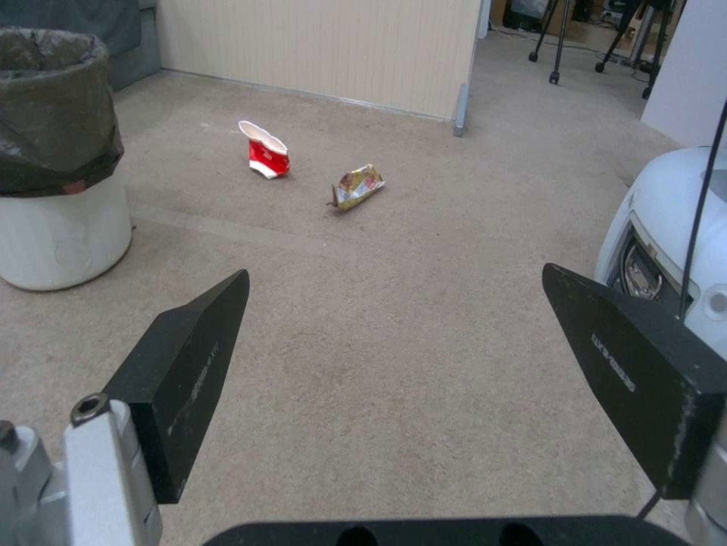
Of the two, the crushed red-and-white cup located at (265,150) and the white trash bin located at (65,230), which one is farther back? the crushed red-and-white cup
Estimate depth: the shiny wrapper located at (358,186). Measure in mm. 963mm
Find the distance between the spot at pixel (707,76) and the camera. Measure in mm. 1381mm
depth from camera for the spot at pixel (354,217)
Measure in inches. 35.2in
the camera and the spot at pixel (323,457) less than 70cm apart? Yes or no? yes
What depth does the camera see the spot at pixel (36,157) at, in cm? 51.4cm
